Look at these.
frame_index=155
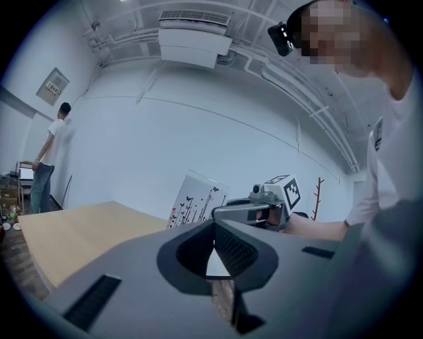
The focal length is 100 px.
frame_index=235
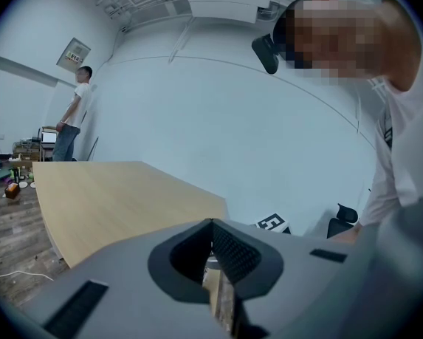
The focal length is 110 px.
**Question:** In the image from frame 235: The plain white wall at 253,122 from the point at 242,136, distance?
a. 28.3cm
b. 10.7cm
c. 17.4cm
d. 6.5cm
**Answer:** c. 17.4cm

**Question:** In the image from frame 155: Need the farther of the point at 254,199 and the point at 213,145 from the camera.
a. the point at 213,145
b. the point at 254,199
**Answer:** a. the point at 213,145

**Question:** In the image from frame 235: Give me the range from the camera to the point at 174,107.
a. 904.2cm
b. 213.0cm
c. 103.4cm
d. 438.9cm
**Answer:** c. 103.4cm

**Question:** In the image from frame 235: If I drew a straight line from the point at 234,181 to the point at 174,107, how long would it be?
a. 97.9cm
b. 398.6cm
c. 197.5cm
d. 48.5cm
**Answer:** a. 97.9cm

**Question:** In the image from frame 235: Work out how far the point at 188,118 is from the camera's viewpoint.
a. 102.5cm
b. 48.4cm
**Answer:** a. 102.5cm

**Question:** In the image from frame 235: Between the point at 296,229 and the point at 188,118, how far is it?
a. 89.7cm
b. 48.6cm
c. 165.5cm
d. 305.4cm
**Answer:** c. 165.5cm

